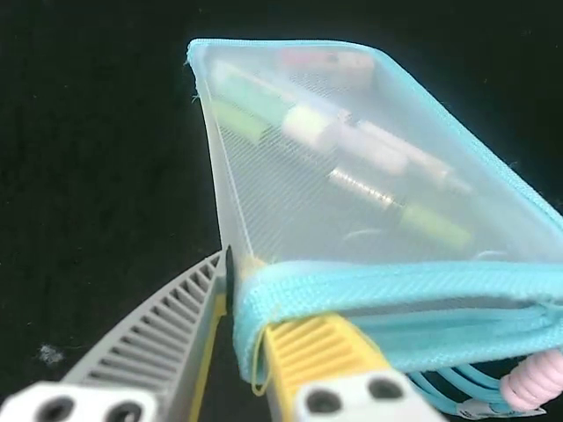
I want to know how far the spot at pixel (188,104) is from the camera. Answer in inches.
around 10.7 inches
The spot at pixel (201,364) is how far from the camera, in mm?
around 99 millimetres
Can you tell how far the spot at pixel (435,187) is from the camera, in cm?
around 21.3 centimetres
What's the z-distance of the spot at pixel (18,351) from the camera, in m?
around 0.217 metres
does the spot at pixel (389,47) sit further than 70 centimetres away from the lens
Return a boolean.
false
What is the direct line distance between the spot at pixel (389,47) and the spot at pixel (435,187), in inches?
around 5.4 inches
